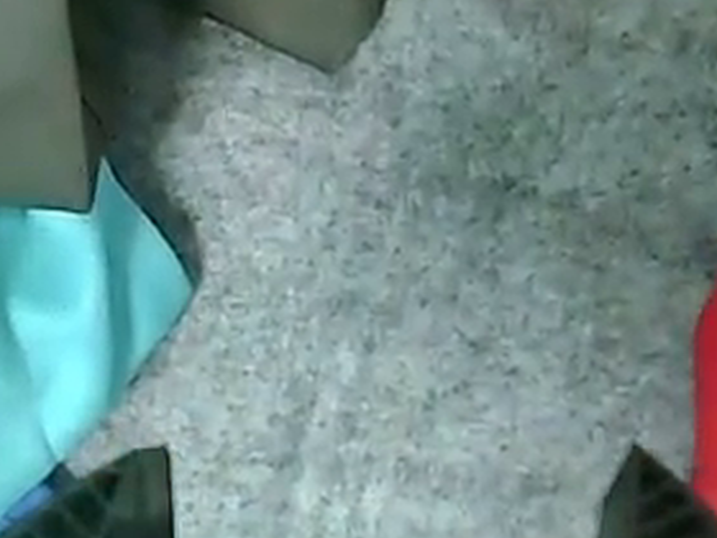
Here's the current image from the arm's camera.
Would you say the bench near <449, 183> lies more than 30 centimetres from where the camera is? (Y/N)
N

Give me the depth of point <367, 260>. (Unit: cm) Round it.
20 centimetres, roughly.

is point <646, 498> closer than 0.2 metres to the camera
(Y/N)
Y

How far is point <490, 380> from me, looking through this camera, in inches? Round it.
Roughly 8 inches.

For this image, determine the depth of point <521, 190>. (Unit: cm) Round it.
Around 20 centimetres.

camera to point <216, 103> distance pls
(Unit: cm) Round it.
It's 19 centimetres away.

